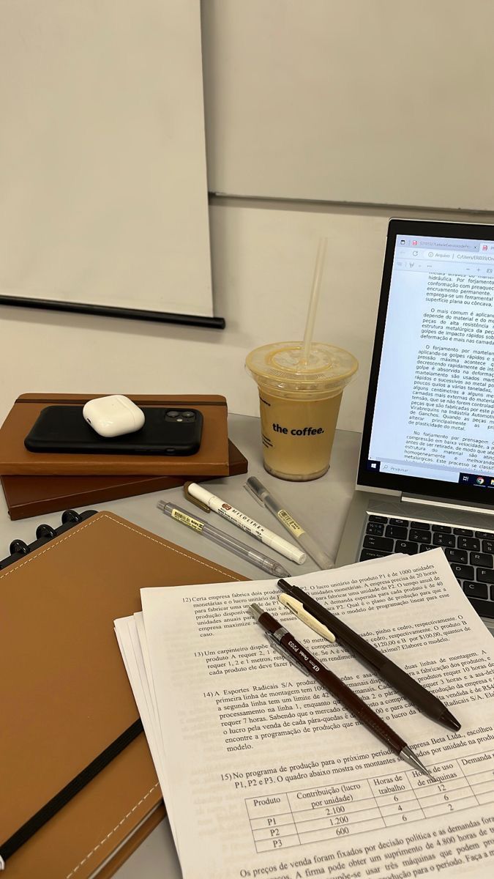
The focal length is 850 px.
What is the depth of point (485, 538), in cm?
61.6
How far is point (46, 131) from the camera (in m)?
0.82
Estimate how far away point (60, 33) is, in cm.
77.2
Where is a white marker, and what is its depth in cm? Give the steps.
Position in the image: (247, 524)
Edges: (187, 485), (304, 561)
Span in pixels = sqrt((304 - 187)^2 + (561 - 485)^2) = 140 px
True span: about 10.6 cm
Distance from the camera = focal length * true span / span in pixels = 850 * 10.6 / 140 = 64.4 cm
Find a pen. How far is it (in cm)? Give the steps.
Position in the image: (375, 658)
Edges: (278, 581), (457, 729)
Span in pixels = sqrt((457 - 278)^2 + (729 - 581)^2) = 232 px
True span: about 13.4 cm
Distance from the camera = focal length * true span / span in pixels = 850 * 13.4 / 232 = 49.1 cm
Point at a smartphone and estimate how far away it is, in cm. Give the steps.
Position in the image: (141, 441)
Edges: (29, 432), (201, 432)
Span in pixels = 201 - 29 = 172 px
True span: about 13.7 cm
Distance from the camera = focal length * true span / span in pixels = 850 * 13.7 / 172 = 67.7 cm
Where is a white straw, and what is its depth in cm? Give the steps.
Position in the image: (313, 302)
Edges: (303, 365), (323, 238)
Span in pixels = sqrt((323 - 303)^2 + (365 - 238)^2) = 129 px
True span: about 10.1 cm
Distance from the camera = focal length * true span / span in pixels = 850 * 10.1 / 129 = 66.6 cm
